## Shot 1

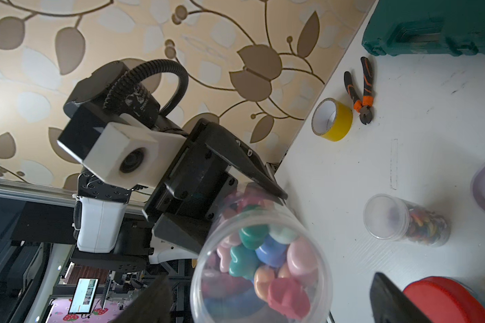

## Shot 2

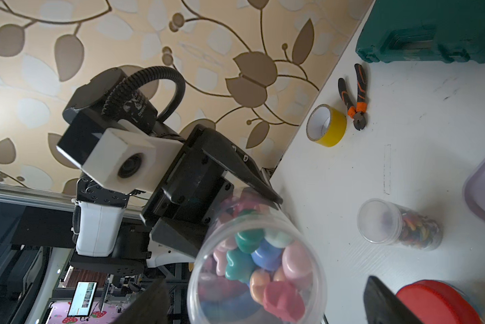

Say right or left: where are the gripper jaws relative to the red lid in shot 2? left
